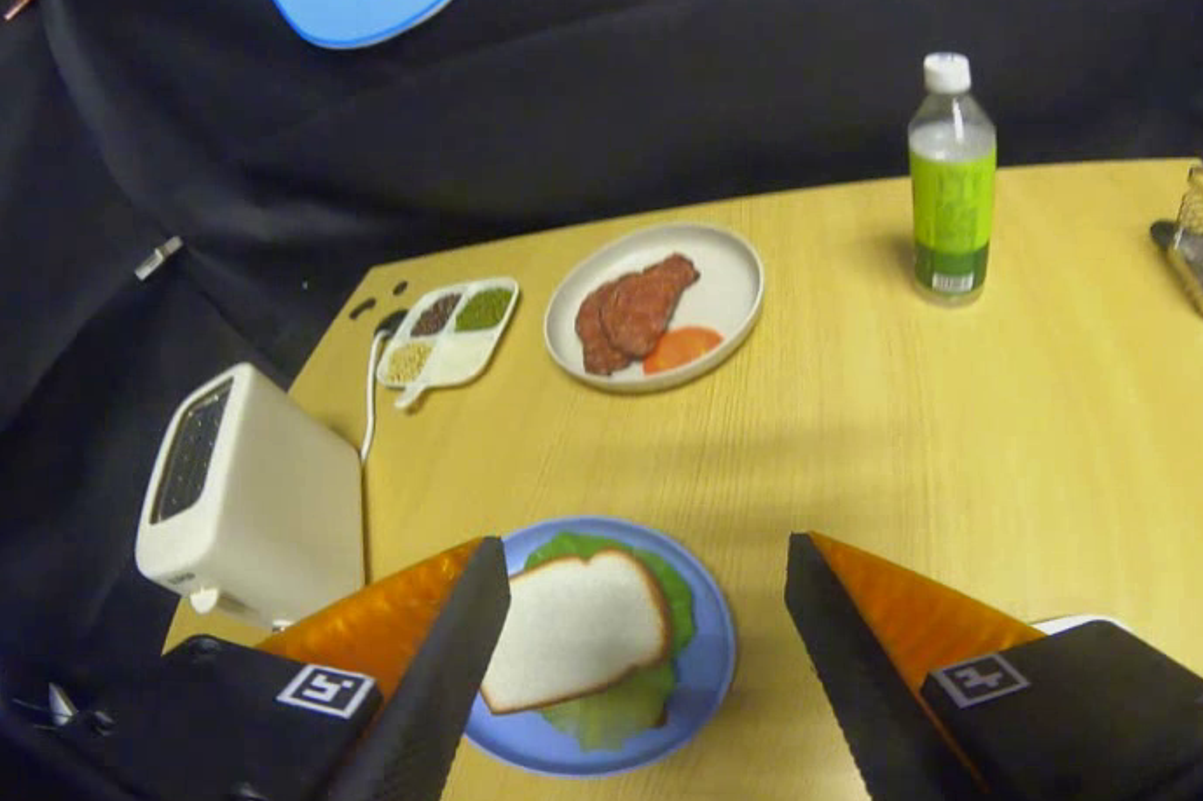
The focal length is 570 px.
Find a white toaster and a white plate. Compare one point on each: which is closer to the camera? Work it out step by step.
White toaster: pixel (252, 517), depth ≈ 29.4 cm
White plate: pixel (716, 302), depth ≈ 51.0 cm
Depths: 29.4 < 51.0
Closer to the camera: white toaster
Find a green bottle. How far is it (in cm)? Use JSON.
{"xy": [950, 133], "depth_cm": 30.9}
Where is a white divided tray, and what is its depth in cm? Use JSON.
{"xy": [461, 351], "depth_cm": 55.1}
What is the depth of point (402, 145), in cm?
66.2
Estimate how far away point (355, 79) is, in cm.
58.5
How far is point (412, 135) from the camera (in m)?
0.647
